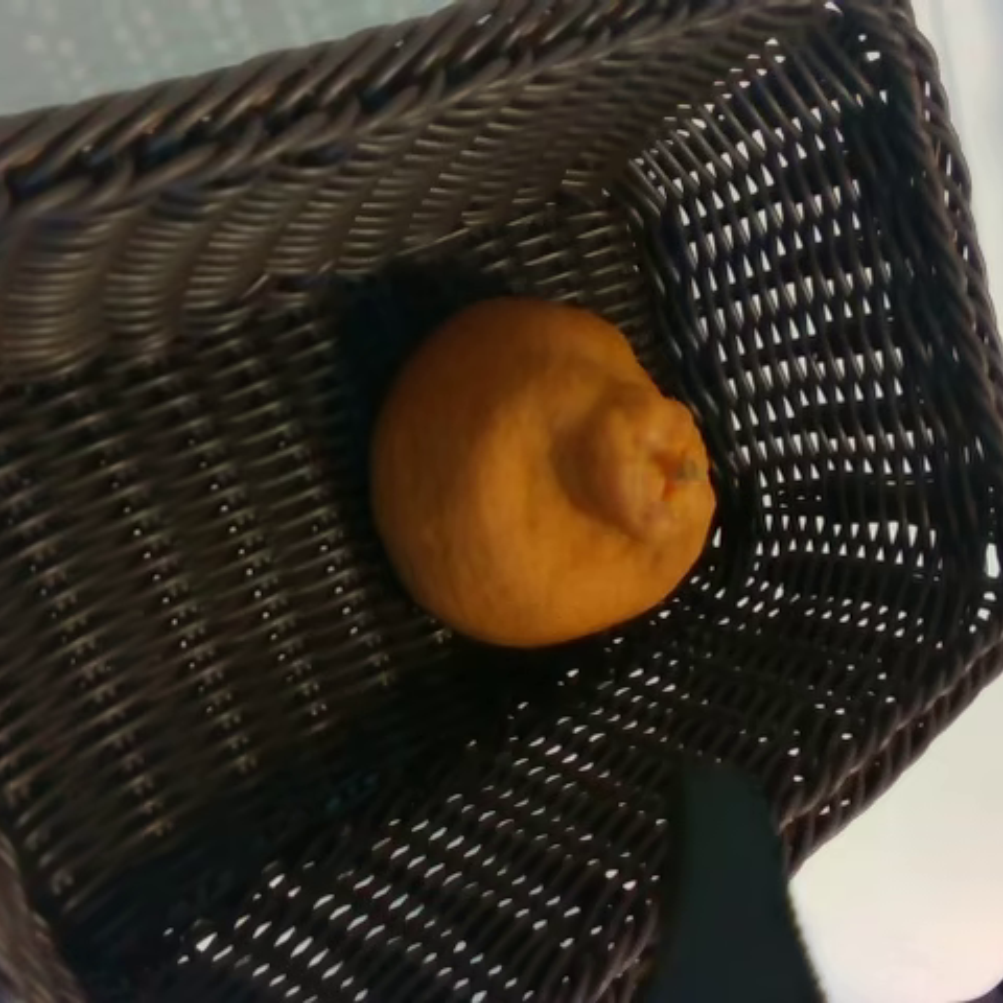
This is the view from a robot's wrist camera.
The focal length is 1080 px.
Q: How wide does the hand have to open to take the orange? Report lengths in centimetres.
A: 5.7 centimeters
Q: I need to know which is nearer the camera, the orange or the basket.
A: the basket
